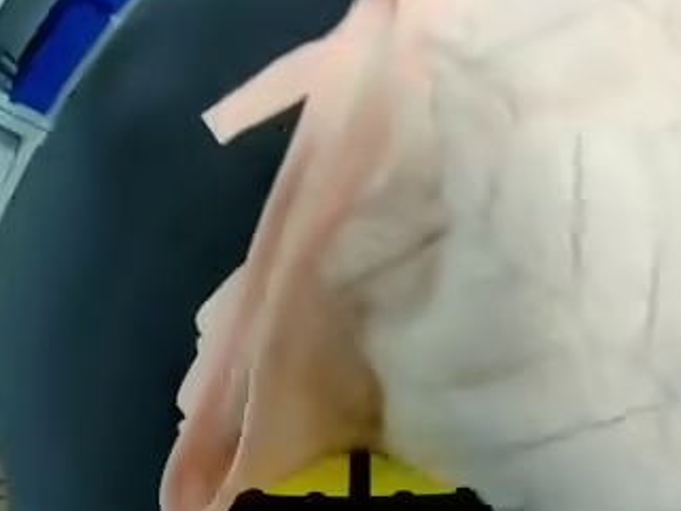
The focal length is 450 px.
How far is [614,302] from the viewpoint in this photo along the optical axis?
97 millimetres

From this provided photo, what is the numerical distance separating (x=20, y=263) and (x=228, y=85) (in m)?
0.303

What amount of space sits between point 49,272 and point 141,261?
0.148 meters

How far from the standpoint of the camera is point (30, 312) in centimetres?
30.4

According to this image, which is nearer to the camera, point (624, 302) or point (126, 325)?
point (624, 302)

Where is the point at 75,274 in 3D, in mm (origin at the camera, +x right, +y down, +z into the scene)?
(-178, 9, 263)

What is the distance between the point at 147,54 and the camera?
0.309m

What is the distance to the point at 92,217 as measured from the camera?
0.885ft

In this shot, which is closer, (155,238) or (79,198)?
(155,238)

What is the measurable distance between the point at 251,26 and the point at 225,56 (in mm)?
22

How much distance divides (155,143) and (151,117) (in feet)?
0.097

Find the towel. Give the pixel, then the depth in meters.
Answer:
[652,219], 0.097 meters

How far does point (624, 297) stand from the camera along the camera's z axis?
9.6cm

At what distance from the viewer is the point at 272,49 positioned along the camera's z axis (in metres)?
0.208

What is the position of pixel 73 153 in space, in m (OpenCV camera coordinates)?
(-0.236, -0.094, 0.338)

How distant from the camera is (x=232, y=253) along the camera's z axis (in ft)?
0.580

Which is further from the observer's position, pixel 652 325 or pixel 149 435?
pixel 149 435

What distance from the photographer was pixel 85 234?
0.269 meters
